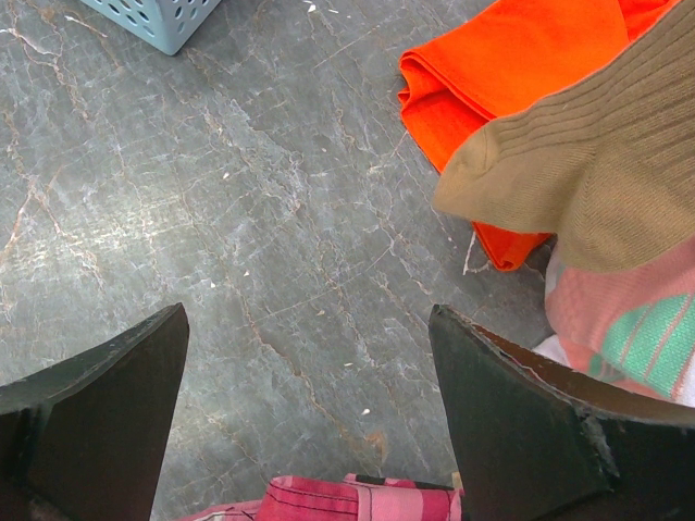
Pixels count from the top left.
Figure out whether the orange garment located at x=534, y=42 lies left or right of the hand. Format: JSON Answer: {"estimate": "right"}
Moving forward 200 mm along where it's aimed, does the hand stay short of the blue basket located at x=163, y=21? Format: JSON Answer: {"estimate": true}
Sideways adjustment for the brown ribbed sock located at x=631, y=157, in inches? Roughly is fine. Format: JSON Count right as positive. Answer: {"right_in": 4}
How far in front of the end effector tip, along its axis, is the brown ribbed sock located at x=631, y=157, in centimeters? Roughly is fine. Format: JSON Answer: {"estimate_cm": 5}
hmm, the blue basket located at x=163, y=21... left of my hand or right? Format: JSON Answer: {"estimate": "left"}
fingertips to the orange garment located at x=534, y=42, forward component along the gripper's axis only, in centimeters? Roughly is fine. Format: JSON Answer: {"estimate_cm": 27}
